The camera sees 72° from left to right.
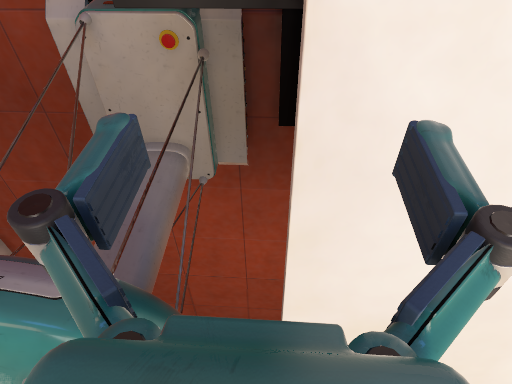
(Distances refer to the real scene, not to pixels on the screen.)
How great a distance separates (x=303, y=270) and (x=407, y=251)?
0.453ft

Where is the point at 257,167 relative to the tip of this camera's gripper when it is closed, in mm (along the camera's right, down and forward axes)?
(1, -79, 1277)

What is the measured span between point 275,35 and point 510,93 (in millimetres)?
857

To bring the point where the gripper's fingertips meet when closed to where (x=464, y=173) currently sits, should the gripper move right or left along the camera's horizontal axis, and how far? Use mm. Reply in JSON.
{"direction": "right", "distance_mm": 55}

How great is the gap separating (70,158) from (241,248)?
4.189 feet

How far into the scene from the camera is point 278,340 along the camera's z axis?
60 millimetres

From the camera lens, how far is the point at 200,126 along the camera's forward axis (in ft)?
3.373

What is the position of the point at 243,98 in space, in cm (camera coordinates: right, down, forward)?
(-3.6, -27.0, 102.7)

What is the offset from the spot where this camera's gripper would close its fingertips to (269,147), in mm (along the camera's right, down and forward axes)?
(46, -149, 1203)

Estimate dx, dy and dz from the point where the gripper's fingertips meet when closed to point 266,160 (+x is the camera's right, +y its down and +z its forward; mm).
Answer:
(36, -104, 1249)

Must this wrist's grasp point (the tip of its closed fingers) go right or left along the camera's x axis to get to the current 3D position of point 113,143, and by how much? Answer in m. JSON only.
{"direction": "left", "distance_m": 0.052}

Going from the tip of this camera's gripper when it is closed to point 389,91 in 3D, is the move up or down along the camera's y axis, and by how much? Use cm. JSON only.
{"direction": "up", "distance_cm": 6.6}

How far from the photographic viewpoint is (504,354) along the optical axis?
642 mm

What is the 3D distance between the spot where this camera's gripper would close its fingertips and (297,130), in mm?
205

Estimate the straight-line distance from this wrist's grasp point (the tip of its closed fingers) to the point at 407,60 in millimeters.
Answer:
203

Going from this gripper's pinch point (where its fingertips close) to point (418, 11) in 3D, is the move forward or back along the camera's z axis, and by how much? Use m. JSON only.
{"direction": "forward", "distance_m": 0.120}

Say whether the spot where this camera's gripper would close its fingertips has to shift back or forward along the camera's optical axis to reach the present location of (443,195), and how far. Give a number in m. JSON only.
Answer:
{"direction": "back", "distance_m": 0.037}

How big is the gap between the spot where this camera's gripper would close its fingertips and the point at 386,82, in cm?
20.3

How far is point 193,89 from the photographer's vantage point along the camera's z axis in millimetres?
946

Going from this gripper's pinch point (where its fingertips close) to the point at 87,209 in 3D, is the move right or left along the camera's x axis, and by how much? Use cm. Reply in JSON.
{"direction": "left", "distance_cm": 5.3}
